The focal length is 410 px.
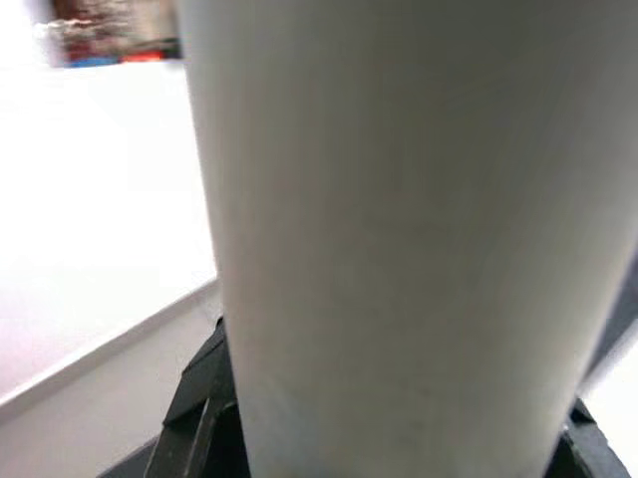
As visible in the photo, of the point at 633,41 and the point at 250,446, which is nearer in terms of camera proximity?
the point at 633,41

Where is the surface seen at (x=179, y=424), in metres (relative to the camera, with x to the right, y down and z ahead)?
(-0.022, 0.030, 0.062)

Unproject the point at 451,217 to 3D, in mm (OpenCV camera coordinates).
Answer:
(13, -2, 41)

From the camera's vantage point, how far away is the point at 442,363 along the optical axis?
0.160 ft

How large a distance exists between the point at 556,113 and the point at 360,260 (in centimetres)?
2.4

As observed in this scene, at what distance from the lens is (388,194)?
4.0cm

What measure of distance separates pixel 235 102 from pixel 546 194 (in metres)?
0.034

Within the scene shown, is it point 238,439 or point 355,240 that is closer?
point 355,240

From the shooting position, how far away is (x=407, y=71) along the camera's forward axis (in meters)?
0.036

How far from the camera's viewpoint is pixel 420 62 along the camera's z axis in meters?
0.036

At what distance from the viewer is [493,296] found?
0.147ft

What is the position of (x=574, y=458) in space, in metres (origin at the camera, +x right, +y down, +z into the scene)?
(0.039, 0.034, 0.061)

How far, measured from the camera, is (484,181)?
39 mm

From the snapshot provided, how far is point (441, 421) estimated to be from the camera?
0.054 meters

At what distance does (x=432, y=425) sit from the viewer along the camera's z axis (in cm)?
5.4

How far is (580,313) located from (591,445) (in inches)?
1.07

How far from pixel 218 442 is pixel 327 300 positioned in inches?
1.25

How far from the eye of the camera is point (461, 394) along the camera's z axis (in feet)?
0.169

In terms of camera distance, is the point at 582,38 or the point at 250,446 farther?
the point at 250,446

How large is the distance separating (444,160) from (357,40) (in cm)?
1.4
